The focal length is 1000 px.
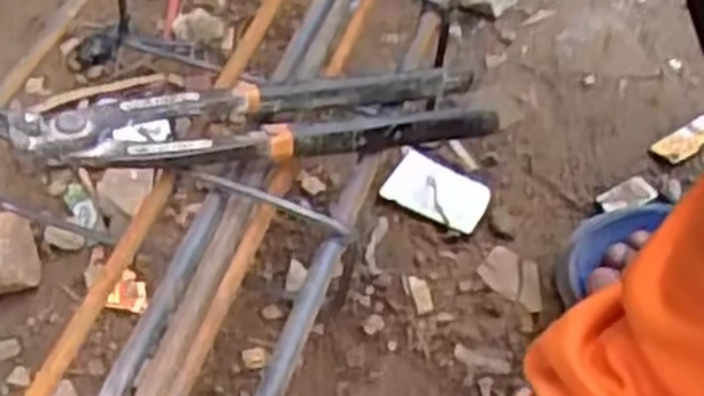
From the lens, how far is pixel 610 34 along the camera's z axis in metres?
0.83

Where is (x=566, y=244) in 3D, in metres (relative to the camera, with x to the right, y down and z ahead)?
(0.138, 0.031, 0.686)

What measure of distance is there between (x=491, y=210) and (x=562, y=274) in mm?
71

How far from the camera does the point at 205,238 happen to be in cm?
42.5

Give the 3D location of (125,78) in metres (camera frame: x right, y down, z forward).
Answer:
(-0.176, -0.093, 0.759)

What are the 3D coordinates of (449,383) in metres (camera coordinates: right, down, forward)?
(0.059, 0.115, 0.639)

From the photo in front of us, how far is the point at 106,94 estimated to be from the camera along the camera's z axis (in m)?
0.74

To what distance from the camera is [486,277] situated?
0.69 meters

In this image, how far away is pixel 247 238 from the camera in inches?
16.91

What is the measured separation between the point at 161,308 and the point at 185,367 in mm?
28

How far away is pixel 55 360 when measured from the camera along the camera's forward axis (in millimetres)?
374

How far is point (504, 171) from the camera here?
0.75 m

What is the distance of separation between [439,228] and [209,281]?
0.32 metres

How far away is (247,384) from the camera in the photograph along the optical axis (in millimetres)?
614

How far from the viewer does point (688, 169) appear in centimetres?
74.7
